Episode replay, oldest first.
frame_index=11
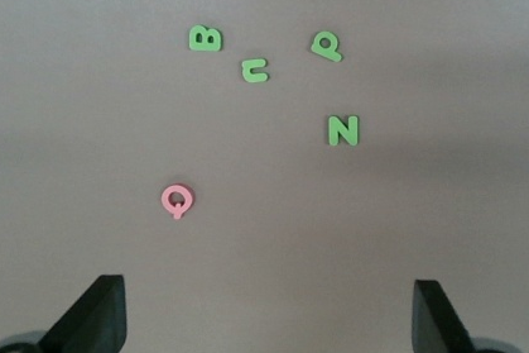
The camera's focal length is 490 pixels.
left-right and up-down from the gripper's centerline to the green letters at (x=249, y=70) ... left: 0.043 meters; up: 0.081 meters
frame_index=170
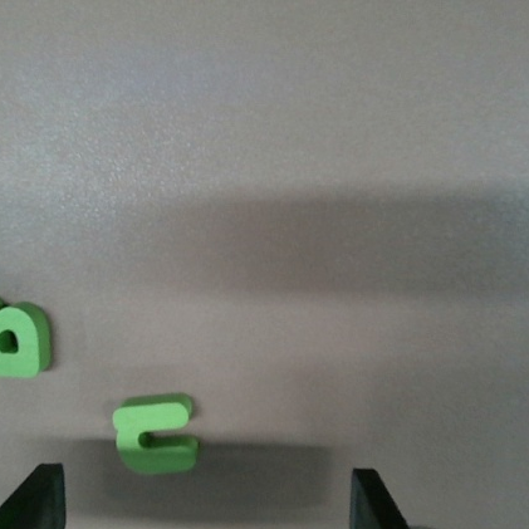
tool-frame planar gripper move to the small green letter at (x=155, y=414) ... left: 0.016 meters; up: 0.030 meters
